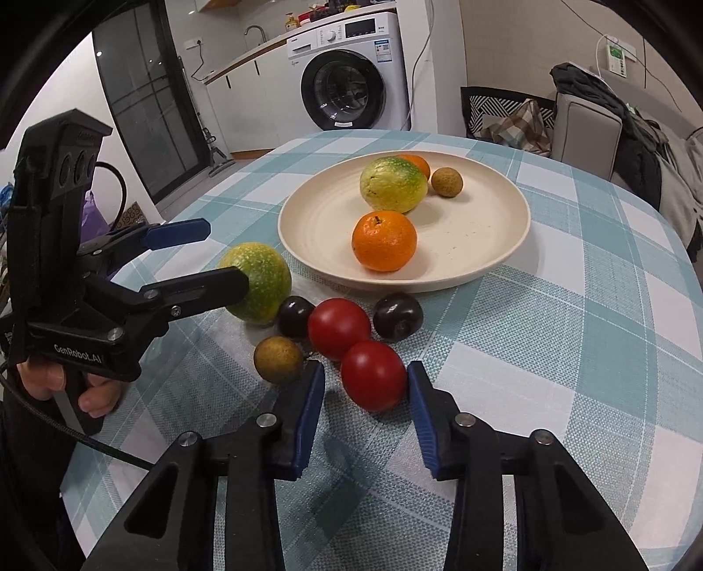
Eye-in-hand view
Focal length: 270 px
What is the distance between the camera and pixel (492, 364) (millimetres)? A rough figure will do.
127
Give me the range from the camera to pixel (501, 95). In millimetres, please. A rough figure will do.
955
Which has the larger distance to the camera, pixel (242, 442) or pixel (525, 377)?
pixel (525, 377)
